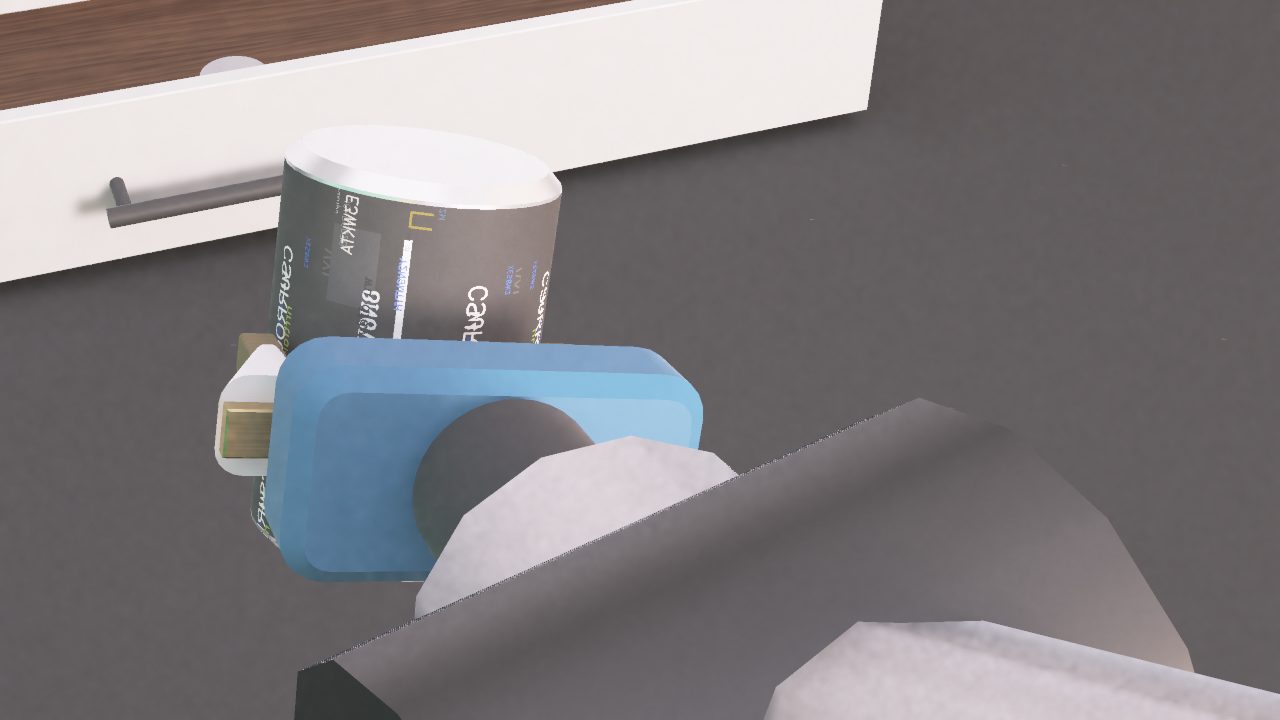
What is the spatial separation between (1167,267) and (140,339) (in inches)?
23.24

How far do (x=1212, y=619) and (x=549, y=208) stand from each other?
1.847 feet

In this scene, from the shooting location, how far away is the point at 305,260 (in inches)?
20.28

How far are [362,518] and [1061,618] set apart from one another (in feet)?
0.64

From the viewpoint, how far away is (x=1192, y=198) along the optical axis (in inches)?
48.31

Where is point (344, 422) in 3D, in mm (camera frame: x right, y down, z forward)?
(-66, 14, 445)

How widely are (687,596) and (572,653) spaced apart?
21mm

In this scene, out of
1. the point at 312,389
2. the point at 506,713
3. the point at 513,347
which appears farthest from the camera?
the point at 513,347

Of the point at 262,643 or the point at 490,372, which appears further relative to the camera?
the point at 262,643

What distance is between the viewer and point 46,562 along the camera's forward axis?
0.96 metres

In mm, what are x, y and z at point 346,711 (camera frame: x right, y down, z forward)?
(-45, 54, 308)

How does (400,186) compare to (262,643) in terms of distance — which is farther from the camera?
(262,643)

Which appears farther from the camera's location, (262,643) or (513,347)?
(262,643)

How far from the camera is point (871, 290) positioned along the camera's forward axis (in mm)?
1147

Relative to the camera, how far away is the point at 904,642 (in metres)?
0.29

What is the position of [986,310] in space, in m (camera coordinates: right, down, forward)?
(0.197, -0.028, 1.138)

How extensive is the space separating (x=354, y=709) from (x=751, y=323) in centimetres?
82.7

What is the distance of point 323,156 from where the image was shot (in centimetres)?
51.3

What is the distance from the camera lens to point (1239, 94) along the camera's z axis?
4.318ft

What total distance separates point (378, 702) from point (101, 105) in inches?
32.34

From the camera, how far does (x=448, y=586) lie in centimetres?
37.2

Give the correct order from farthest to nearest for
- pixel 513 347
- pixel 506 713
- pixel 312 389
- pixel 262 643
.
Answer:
pixel 262 643 > pixel 513 347 > pixel 312 389 > pixel 506 713

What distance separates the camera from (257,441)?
1.547 feet
